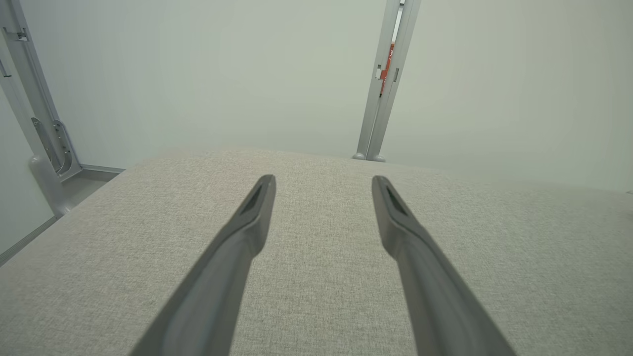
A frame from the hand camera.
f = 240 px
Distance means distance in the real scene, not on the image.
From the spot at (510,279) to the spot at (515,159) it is twenty-six inches.
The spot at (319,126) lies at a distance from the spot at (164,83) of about eighteen inches.
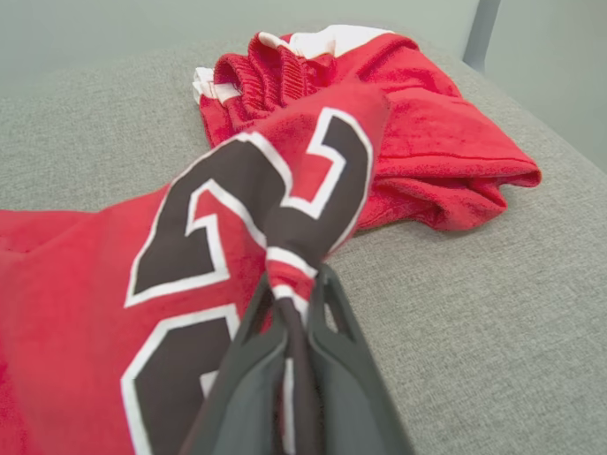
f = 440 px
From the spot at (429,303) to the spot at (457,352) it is one inch.
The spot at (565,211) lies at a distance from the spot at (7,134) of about thirteen inches.
